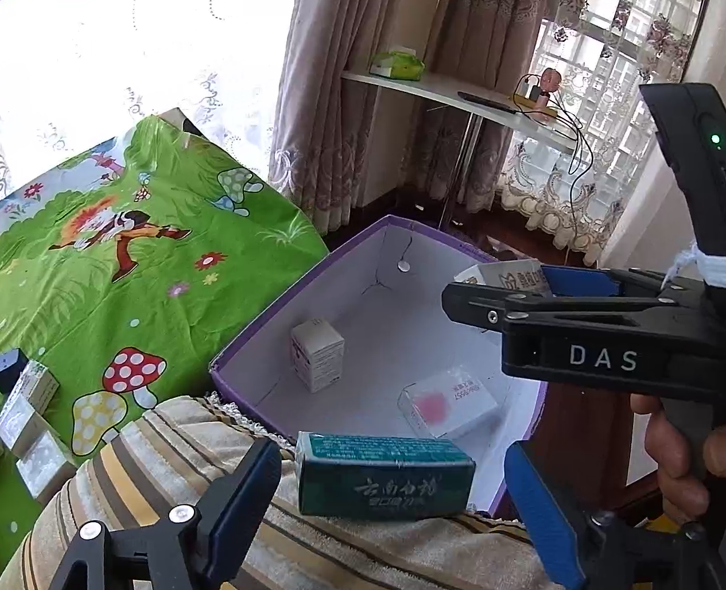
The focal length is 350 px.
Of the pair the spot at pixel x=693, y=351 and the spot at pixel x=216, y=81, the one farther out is the spot at pixel x=216, y=81.
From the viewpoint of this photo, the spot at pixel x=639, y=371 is 75 millimeters away.
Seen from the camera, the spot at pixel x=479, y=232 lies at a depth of 1742 millimeters.
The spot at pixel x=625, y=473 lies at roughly 763 millimeters from the camera.
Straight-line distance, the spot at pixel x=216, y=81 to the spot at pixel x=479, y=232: 1408 millimeters.
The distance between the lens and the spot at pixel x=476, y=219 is 1747 millimeters.
